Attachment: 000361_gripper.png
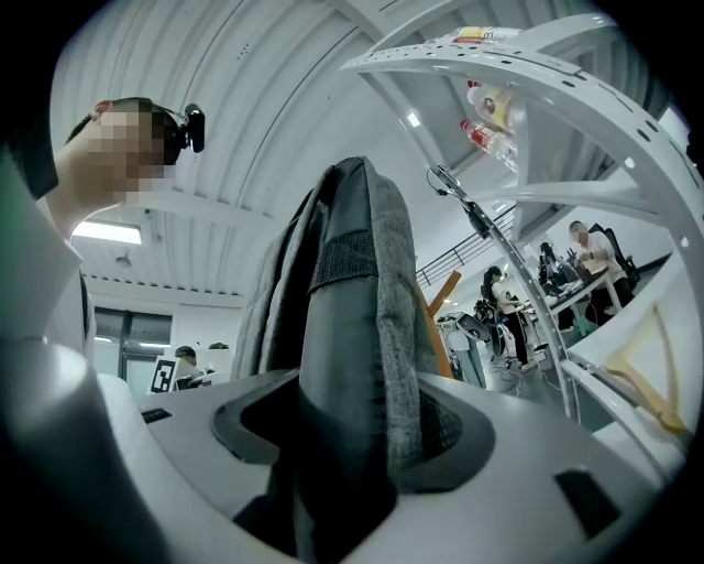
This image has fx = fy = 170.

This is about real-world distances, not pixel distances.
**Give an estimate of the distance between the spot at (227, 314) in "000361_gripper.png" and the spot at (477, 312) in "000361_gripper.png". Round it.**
approx. 4.0m

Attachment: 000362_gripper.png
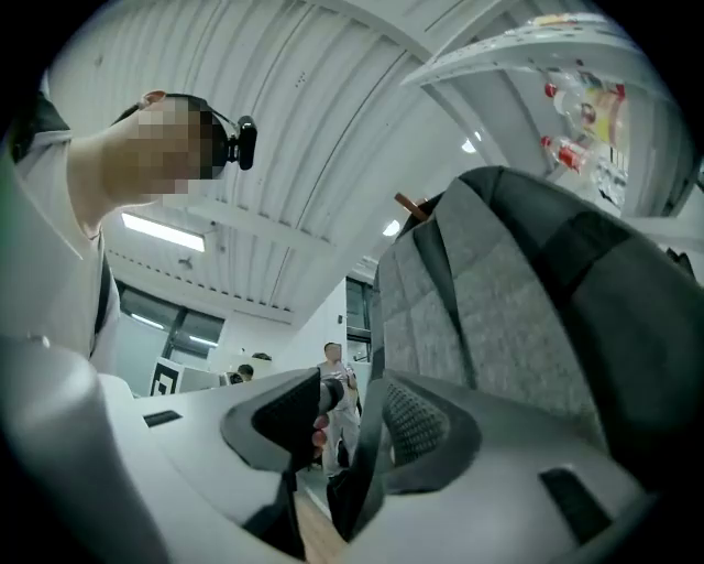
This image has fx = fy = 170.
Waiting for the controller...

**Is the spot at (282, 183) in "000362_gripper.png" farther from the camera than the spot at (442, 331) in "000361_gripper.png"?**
no

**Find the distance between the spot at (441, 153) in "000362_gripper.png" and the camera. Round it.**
approx. 1.1m

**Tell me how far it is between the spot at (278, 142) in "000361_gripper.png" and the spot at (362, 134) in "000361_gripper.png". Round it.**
approx. 0.7m

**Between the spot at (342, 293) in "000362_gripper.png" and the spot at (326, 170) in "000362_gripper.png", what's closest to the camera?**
the spot at (326, 170) in "000362_gripper.png"

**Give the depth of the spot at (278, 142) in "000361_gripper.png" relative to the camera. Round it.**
approx. 1.0m

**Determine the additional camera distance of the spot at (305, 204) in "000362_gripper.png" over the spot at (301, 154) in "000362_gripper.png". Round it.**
approx. 0.4m

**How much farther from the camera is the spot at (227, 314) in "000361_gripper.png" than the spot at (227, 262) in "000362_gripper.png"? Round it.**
0.6m

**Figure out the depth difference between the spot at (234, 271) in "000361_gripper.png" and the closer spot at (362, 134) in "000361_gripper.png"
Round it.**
approx. 1.0m

